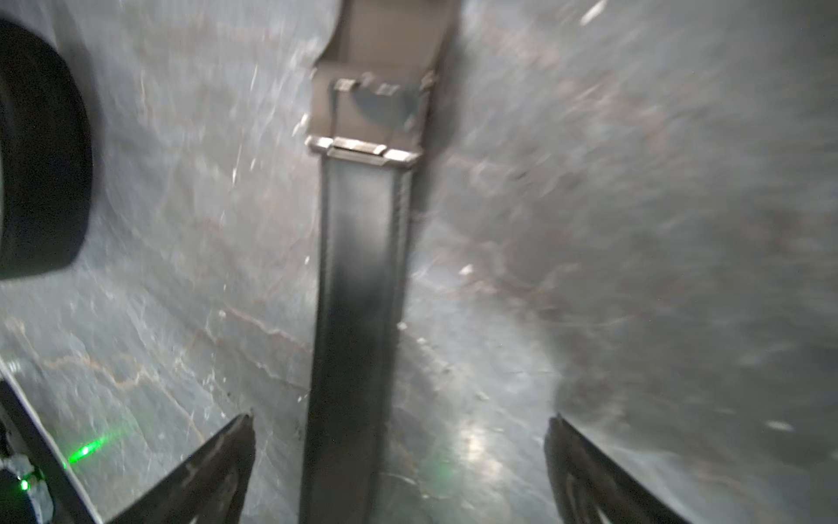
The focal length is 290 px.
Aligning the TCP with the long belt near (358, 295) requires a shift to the left.
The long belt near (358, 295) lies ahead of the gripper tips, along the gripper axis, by 1.5 in.
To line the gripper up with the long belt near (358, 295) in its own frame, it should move 0.8 in to the left and 0.9 in up.
